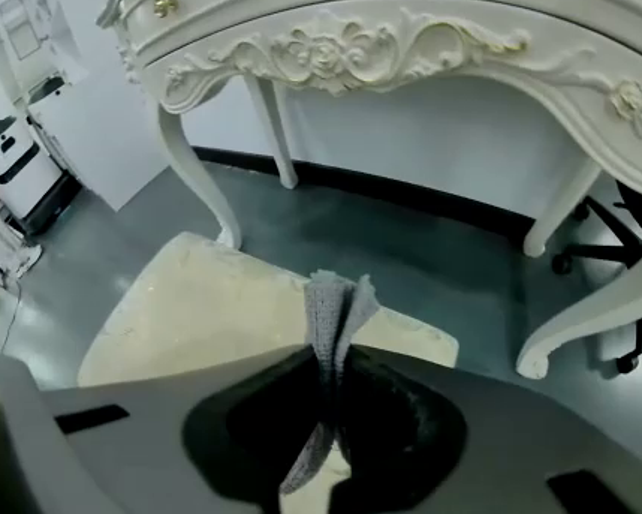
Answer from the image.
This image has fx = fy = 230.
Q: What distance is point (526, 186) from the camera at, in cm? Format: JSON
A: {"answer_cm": 49.0}
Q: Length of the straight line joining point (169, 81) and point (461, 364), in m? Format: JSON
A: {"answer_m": 0.834}
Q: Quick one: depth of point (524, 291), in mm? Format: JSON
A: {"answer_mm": 529}
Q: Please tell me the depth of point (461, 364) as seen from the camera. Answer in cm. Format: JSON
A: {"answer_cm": 48.8}
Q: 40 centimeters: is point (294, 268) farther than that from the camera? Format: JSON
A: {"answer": true}
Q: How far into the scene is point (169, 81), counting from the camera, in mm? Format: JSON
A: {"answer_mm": 254}
